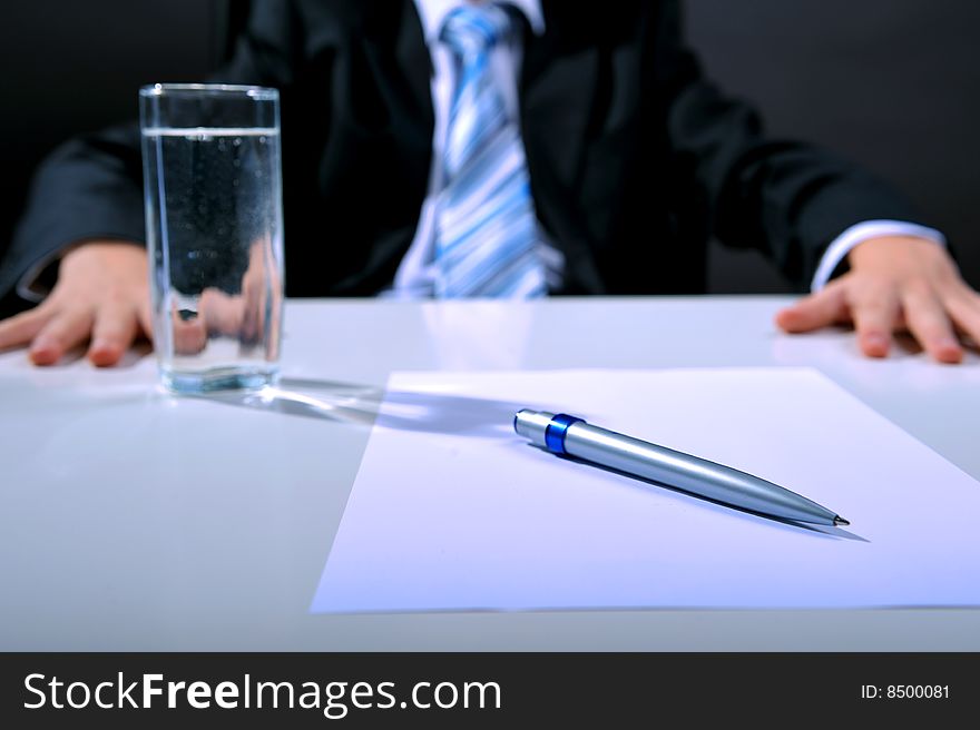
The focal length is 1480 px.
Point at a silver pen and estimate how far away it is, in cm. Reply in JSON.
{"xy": [667, 465], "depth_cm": 56.4}
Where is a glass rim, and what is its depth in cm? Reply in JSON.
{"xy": [209, 89], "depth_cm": 66.4}
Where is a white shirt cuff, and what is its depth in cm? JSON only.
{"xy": [863, 236], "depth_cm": 92.7}
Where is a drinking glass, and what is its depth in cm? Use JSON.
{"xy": [213, 233], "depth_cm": 67.3}
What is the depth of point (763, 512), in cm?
54.5
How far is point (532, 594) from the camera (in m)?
0.494
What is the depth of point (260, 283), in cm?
68.9
